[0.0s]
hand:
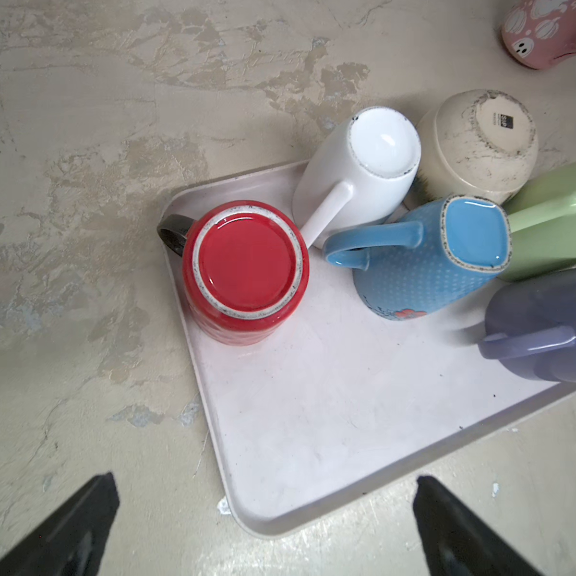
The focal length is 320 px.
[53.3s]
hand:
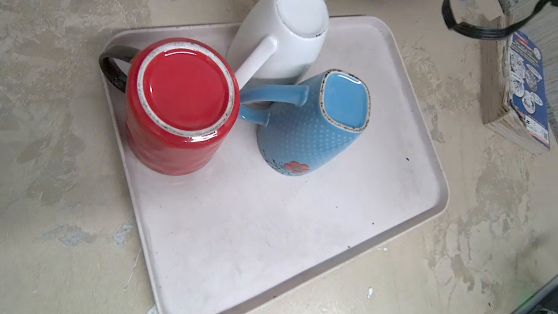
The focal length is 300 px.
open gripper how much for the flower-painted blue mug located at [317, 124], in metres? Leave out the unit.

0.08

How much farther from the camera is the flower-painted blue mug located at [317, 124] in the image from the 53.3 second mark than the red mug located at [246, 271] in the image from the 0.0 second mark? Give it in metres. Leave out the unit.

0.05

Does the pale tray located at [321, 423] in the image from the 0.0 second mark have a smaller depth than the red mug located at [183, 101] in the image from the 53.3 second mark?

No

